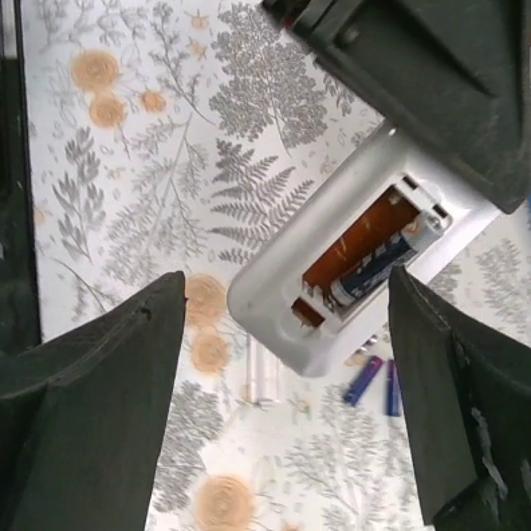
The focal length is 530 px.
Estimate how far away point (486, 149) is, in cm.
15.2
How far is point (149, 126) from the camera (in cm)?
44.2
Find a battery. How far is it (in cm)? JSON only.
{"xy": [420, 232], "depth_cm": 16.4}
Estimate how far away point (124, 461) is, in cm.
9.4
